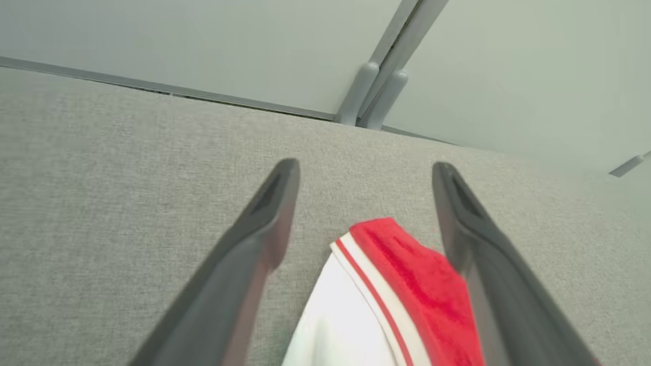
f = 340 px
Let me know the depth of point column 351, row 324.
The range from the camera to point column 351, row 324 is 20.5 centimeters.
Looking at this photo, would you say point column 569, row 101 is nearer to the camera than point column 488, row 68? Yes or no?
no
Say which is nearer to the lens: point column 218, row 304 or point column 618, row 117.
Between point column 218, row 304 and point column 618, row 117, the lens is nearest to point column 218, row 304.
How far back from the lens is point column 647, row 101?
The distance between the lens and point column 647, row 101 is 79.1 centimeters.
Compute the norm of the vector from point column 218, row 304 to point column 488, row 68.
Point column 218, row 304 and point column 488, row 68 sit about 75.4 centimeters from each other.
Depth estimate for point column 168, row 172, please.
The z-distance from the camera to point column 168, row 172 is 23.6 centimeters.
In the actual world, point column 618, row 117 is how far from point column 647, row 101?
The Euclidean distance from point column 618, row 117 to point column 647, row 101 measures 7.7 centimeters.
